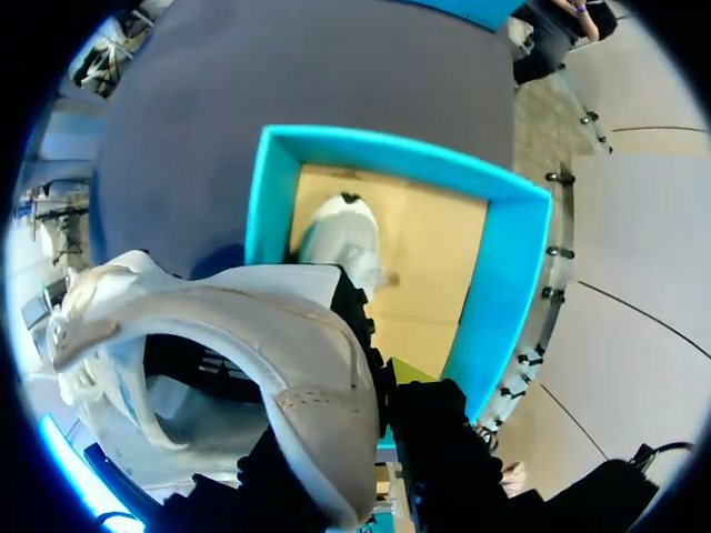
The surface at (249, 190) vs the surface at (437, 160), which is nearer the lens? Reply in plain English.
Closer: the surface at (437, 160)
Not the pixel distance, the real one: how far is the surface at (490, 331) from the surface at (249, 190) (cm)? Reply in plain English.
Straight line: 39.8 centimeters.
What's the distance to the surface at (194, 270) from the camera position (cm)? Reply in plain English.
About 31.5 centimeters.
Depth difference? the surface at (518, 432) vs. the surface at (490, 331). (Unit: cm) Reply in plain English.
About 100.8 centimeters further away.
